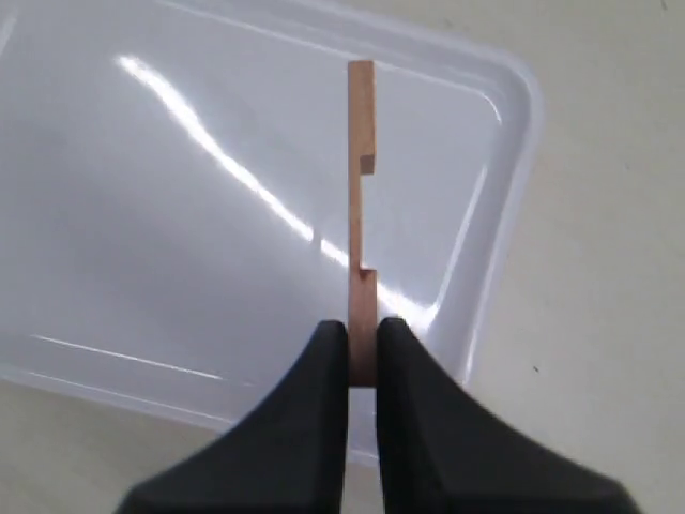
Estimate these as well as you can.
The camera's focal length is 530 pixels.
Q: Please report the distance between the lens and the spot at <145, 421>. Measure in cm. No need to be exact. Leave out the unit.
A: 23
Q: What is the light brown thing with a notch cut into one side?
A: A piece of wood
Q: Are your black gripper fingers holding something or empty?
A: Holding something
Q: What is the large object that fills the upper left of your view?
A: It is a shiny white tray with a raised rim.
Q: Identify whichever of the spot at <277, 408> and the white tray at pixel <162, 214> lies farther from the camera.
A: white tray at pixel <162, 214>
